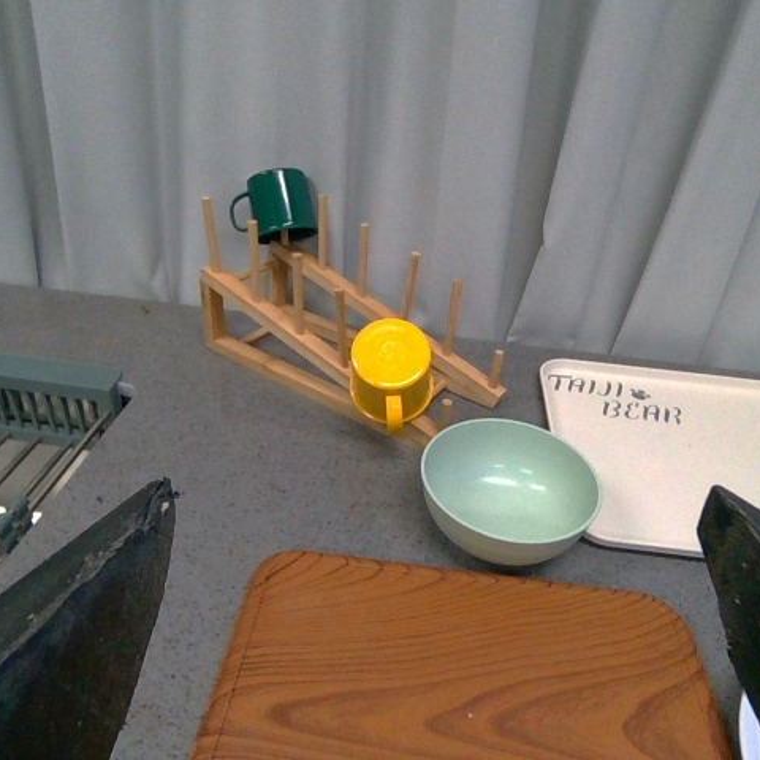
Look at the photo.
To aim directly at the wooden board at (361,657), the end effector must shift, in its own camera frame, down.
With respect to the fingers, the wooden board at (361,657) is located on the left.
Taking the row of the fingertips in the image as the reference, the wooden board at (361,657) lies below it.
